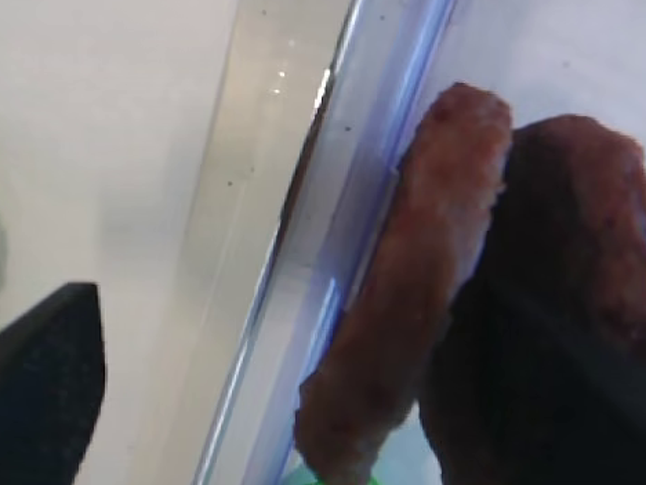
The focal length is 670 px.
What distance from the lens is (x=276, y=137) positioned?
0.620ft

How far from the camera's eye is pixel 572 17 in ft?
0.622

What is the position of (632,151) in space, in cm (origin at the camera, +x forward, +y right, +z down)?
(13.6, 6.1, -1.8)

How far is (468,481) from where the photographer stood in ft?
0.481

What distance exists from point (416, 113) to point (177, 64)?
0.069m

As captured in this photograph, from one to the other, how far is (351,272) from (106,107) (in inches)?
3.44

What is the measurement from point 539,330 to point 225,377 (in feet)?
0.439

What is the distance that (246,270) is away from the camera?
0.203 m

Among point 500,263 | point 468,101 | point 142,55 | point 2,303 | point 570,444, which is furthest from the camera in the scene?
point 2,303

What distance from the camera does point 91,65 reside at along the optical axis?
0.176 meters

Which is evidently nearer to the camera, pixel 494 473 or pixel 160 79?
pixel 494 473

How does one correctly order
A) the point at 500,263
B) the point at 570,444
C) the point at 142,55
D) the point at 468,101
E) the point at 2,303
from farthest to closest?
the point at 2,303
the point at 142,55
the point at 500,263
the point at 468,101
the point at 570,444

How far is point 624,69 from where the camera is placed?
196mm

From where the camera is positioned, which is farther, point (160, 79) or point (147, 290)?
point (147, 290)

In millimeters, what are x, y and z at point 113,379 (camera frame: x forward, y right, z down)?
(210, -65, 42)

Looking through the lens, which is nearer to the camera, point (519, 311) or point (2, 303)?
point (519, 311)

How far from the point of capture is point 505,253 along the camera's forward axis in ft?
0.494

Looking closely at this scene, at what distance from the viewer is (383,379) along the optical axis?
0.373 feet

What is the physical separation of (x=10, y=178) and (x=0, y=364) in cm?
11.2

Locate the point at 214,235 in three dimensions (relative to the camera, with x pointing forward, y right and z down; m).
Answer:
(0.197, -0.032, -0.002)

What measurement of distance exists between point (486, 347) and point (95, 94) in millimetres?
123

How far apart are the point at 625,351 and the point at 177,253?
0.410ft

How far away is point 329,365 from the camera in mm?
120
